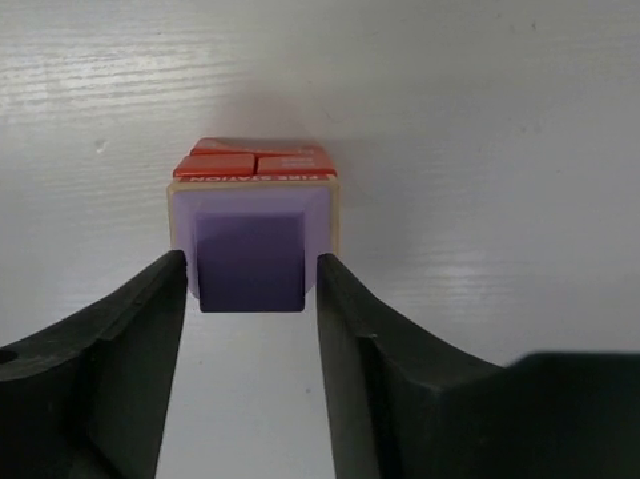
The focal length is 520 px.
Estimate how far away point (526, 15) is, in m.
0.232
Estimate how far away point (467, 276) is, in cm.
26.4
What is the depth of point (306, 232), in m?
0.145
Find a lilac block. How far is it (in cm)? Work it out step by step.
Location: (250, 242)
Edge pixels: (251, 190), (253, 311)
Span in the image = √((253 − 251)² + (311 − 190)²) = 121 px
Physical span ≈ 3.5 cm
Distance from the camera = focal length × physical span / span in the image = 520 × 3.5 / 121 = 15.0 cm
